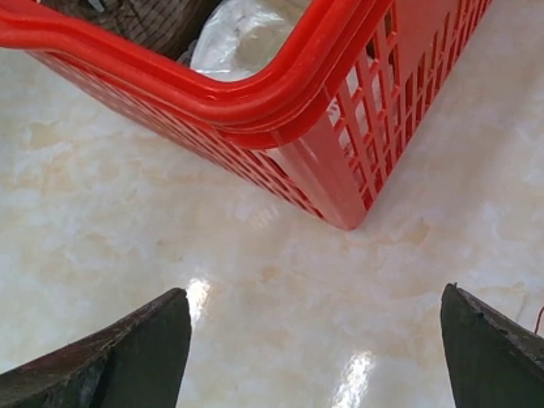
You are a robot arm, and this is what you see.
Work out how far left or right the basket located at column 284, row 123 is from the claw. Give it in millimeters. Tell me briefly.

Probably 9mm left.

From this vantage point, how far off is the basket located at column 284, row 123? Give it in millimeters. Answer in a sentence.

It's 147mm away.

